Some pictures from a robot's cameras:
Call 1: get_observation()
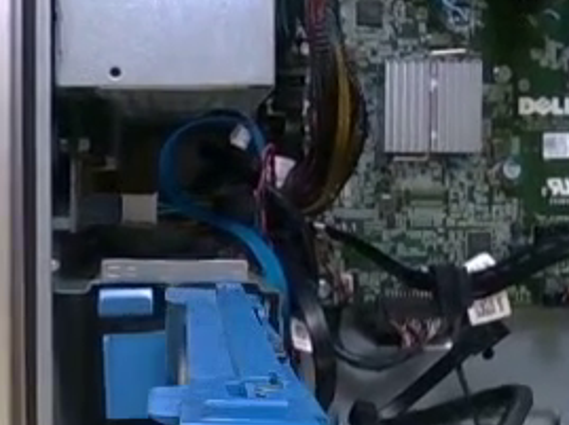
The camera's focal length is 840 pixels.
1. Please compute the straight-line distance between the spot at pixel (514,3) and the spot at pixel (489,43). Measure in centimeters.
About 2.1 cm
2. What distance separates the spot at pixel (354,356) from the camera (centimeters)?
About 38.8 cm
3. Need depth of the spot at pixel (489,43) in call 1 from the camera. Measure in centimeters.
About 39.6 cm
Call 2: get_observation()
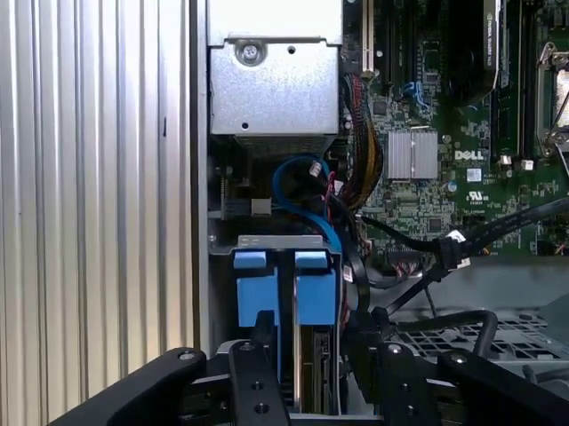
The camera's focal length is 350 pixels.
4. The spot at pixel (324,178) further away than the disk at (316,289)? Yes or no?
Yes
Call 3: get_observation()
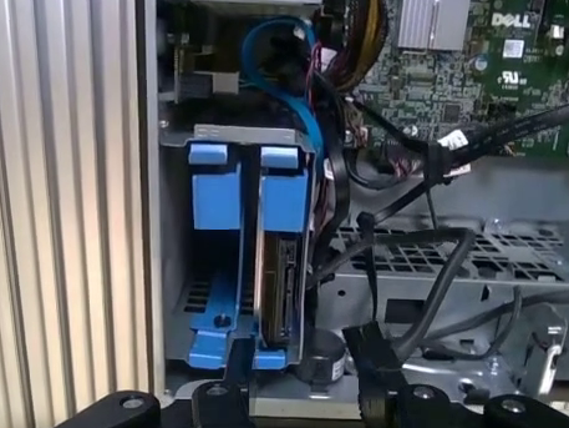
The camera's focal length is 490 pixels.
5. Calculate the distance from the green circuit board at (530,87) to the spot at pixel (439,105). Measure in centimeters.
About 6.5 cm
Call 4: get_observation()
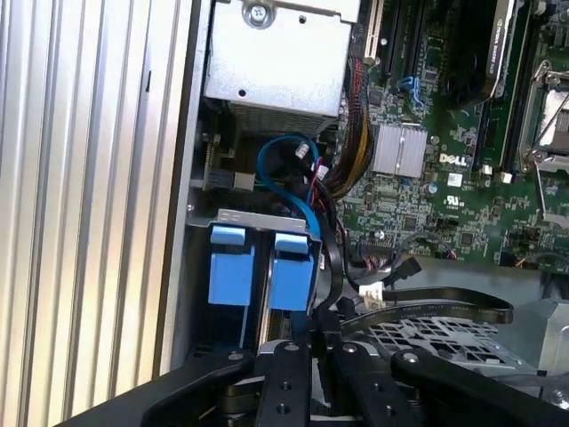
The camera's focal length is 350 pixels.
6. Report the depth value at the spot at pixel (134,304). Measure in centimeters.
About 33.5 cm
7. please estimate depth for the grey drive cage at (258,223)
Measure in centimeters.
About 17.5 cm
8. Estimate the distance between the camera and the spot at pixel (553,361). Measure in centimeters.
About 25.8 cm
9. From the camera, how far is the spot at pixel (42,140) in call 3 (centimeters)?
About 36.9 cm
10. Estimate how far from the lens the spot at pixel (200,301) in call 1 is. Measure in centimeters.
About 21.2 cm
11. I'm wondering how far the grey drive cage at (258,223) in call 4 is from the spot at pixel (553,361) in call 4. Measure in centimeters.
About 25.0 cm
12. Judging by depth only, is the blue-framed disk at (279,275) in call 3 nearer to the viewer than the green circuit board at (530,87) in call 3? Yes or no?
Yes
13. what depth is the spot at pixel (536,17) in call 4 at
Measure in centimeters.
About 29.8 cm
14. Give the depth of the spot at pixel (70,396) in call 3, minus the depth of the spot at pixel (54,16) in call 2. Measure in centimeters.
11.2 cm
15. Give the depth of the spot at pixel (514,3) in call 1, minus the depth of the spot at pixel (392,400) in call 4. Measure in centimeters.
31.4 cm
